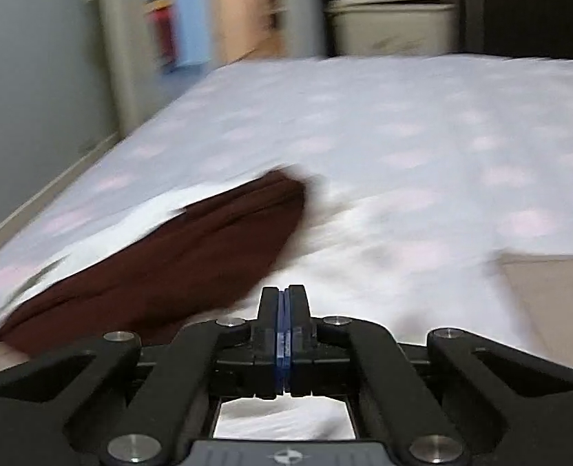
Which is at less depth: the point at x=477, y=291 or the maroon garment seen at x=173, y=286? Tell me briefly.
That's the maroon garment seen at x=173, y=286.

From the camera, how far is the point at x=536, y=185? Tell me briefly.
The depth is 72.6 cm.

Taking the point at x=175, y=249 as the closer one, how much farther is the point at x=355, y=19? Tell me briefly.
About 203.7 cm further away.

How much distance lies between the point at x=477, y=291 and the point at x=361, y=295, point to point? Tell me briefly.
Approximately 16.3 cm.

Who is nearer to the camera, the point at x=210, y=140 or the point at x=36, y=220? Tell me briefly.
The closer one is the point at x=36, y=220.

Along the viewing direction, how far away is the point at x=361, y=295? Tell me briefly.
It's 44.0 cm away.

